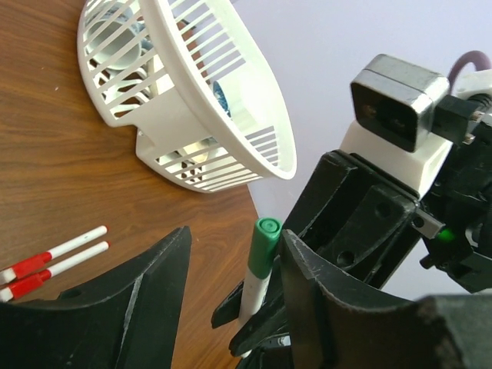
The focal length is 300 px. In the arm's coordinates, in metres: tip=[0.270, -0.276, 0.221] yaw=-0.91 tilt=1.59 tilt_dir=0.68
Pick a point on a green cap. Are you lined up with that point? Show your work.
Green cap: pixel (267, 230)
Spot straight below the gripper: (1, 319)
Error right in the image ≈ -0.006 m, ignoring height (the point only appears right of the landing spot because of the viewpoint)
Error up in the image ≈ -0.008 m, ignoring height (the point only appears above the landing spot because of the viewpoint)
Image right, in the arm's axes = (cos(yaw), sin(yaw)) = (cos(-0.91), sin(-0.91)) = (0.614, -0.790)
Image up, in the arm's axes = (-sin(yaw), cos(yaw)) = (0.790, 0.614)
Move = error right · image right + error up · image up = -0.006 · (0.614, -0.790) + (-0.008) · (0.790, 0.614) = (-0.010, 0.000) m
Goal = tip + move = (0.270, -0.276) + (-0.010, 0.000) = (0.260, -0.276) m
Length of the move = √((-0.010)² + 0.000²) = 0.010 m
Lined up (within 0.02 m)? 0.010 < 0.02, so yes
